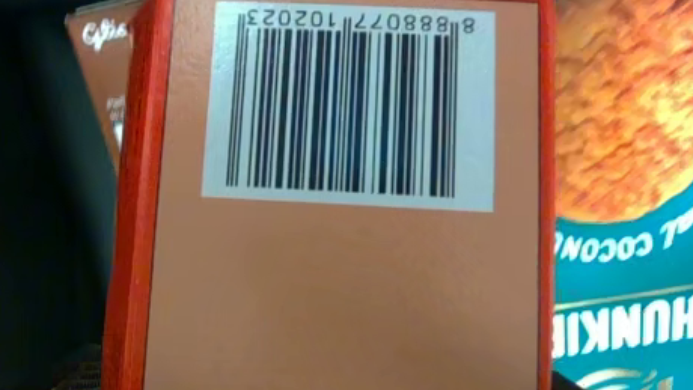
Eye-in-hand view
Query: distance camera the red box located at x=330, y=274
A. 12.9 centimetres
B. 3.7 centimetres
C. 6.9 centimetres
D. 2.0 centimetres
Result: C
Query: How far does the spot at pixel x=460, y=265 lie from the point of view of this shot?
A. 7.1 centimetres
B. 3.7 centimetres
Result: A
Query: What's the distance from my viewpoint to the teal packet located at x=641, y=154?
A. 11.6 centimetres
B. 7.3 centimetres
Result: A
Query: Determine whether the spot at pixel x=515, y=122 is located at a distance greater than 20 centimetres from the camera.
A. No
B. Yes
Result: A
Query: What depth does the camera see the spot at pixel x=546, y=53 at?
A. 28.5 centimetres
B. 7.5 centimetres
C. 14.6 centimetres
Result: B
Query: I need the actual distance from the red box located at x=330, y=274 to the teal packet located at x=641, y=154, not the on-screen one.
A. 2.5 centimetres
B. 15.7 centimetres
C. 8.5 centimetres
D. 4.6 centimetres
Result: C
